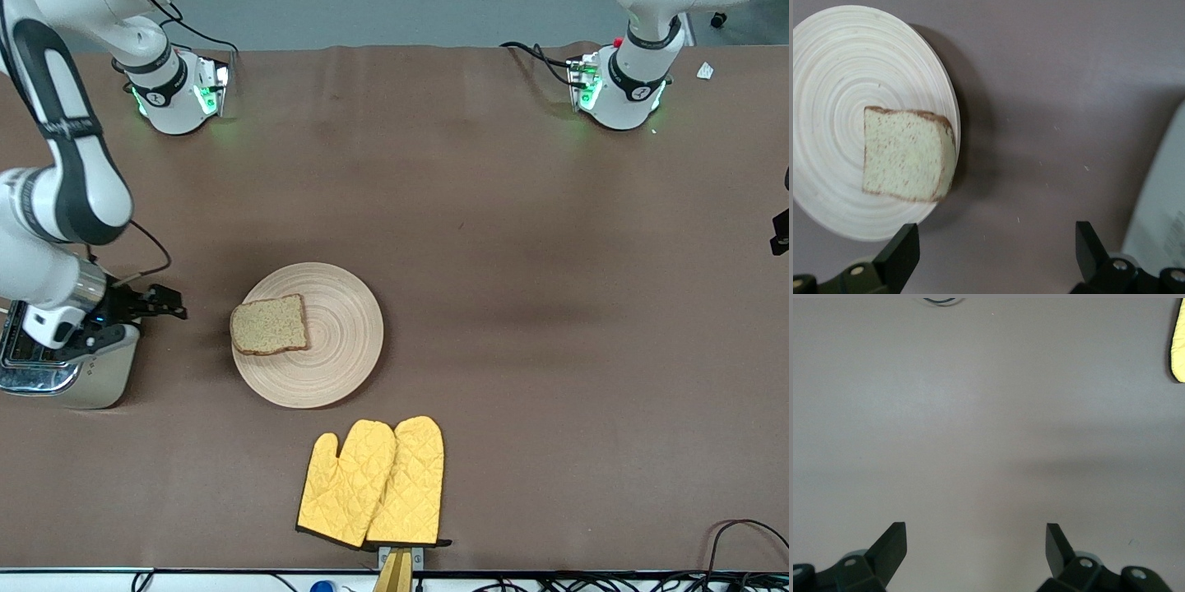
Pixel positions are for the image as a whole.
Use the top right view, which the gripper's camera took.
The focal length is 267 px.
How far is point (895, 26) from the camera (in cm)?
31.1
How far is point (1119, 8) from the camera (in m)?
0.29
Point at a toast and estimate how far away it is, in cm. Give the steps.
Pixel: (905, 153)
Endpoints: (905, 200), (912, 109)
Apparent span = sqrt((912 - 905)^2 + (200 - 109)^2) = 91 px
Physical span ≈ 11.2 cm
Depth = focal length * physical span / apparent span = 267 * 11.2 / 91 = 32.9 cm
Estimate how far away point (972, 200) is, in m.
0.36
